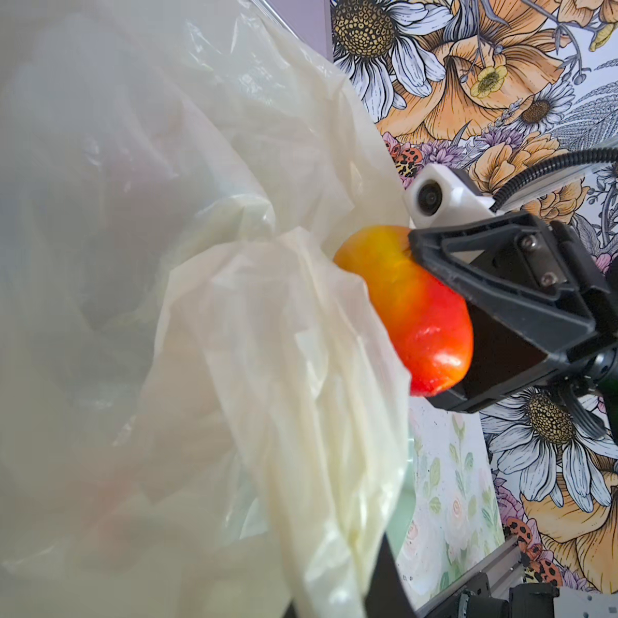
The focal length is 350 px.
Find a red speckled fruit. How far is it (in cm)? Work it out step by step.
Location: (420, 309)
Opposite edges: (368, 227), (457, 381)
Size in pixels = √((457 - 368)² + (381 - 227)²) = 178 px
True size ≈ 6.6 cm
Distance from the camera = focal length × true size / size in pixels = 350 × 6.6 / 178 = 13.0 cm
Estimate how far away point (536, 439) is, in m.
0.775
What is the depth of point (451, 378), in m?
0.137
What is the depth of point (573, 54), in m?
0.615
